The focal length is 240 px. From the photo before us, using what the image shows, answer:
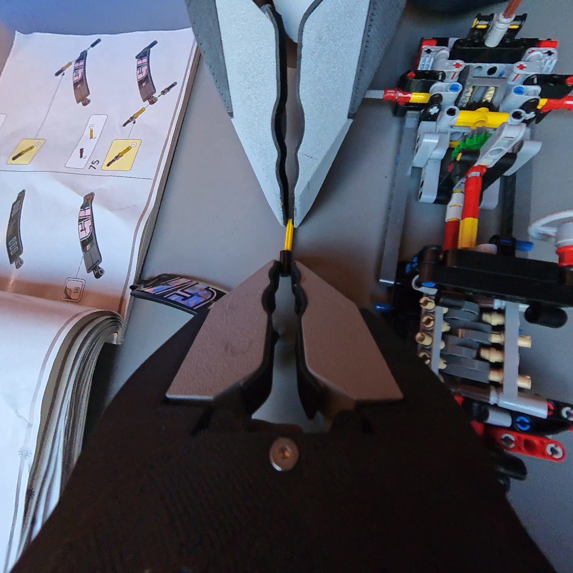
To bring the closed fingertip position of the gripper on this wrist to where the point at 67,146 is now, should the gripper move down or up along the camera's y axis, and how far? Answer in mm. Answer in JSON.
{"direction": "up", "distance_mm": 101}

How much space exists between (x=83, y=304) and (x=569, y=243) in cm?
25.8

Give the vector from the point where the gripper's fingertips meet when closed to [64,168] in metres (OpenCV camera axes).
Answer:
(-0.178, -0.080, 0.041)

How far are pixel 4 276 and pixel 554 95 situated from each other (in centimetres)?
37.1

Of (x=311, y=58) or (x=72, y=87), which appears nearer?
(x=311, y=58)

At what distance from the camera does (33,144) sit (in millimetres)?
204

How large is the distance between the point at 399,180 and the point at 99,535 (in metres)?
0.182

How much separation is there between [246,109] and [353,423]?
0.458 ft

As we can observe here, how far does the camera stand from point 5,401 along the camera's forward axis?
121 mm

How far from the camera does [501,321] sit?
4.09 inches

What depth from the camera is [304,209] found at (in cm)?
14.7

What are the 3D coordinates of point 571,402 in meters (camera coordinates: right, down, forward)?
(0.141, 0.057, 0.119)

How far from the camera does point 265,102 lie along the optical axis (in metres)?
0.116

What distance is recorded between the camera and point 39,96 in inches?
8.59

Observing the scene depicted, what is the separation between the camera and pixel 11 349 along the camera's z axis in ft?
0.405

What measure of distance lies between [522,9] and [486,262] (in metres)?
0.229

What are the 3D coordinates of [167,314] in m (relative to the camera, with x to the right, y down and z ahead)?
(-0.078, 0.019, 0.159)

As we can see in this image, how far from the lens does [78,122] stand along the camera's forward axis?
0.205 metres

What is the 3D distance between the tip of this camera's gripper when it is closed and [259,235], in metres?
0.028

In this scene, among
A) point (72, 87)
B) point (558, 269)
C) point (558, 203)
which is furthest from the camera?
point (72, 87)

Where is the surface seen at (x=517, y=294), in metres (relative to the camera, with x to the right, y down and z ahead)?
(0.085, 0.003, 0.088)

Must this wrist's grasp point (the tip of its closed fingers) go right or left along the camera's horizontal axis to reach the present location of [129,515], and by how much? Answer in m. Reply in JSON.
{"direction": "left", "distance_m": 0.027}

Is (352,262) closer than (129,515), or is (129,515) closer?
(129,515)

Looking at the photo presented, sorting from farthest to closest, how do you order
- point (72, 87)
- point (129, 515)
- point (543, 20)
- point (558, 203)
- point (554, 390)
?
point (72, 87) → point (543, 20) → point (558, 203) → point (554, 390) → point (129, 515)

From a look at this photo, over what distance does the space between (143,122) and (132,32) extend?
114 mm

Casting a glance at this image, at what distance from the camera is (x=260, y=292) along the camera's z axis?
105mm

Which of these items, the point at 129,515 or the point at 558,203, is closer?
the point at 129,515
